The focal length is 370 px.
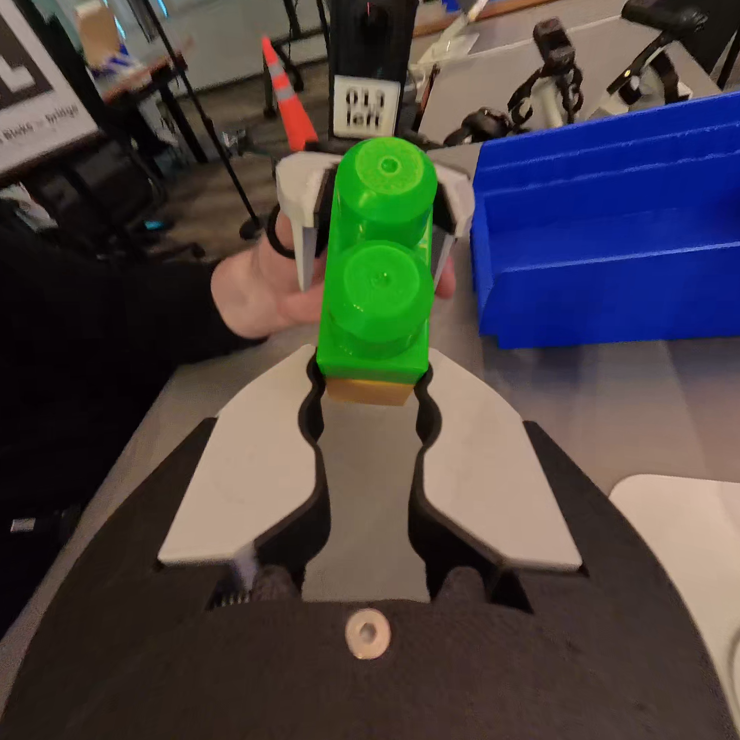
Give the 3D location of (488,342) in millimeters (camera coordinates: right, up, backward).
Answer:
(114, 26, -358)

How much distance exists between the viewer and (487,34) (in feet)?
4.198

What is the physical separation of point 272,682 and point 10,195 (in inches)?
81.55

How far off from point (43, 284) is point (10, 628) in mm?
276

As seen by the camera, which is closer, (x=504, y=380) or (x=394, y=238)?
(x=394, y=238)

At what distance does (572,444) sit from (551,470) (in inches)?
9.13

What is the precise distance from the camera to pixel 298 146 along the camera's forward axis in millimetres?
2549

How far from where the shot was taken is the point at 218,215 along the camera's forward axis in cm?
256.0

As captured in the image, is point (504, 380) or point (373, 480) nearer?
point (373, 480)

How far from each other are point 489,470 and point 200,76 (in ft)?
20.743

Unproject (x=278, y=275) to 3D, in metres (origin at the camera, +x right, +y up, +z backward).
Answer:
(-0.065, 0.066, -0.264)

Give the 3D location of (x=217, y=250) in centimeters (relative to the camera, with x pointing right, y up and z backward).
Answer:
(-92.5, 71.9, -225.4)

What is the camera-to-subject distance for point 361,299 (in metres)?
0.087

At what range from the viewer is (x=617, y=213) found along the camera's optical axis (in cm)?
42.0

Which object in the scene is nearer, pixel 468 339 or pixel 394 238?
pixel 394 238

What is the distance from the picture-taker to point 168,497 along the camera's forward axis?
7.3 cm

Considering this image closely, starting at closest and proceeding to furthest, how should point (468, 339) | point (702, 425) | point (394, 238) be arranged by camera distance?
1. point (394, 238)
2. point (702, 425)
3. point (468, 339)

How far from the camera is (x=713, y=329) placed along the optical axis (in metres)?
0.295

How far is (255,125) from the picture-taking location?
3574 millimetres

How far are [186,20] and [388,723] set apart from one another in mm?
6284

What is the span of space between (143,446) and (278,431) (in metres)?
0.360

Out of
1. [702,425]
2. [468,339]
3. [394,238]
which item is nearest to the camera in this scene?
[394,238]

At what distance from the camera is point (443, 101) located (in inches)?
39.82
